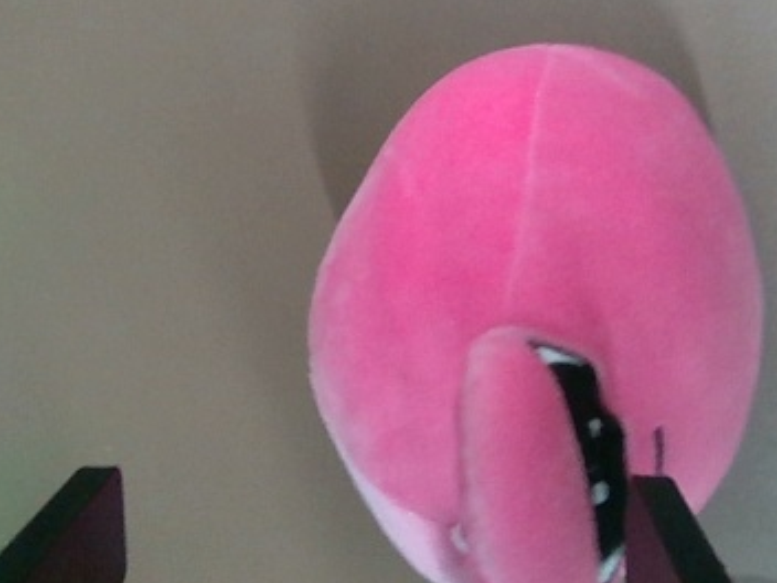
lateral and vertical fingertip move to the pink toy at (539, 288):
right 3.8 cm / up 3.6 cm
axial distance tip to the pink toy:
5.5 cm
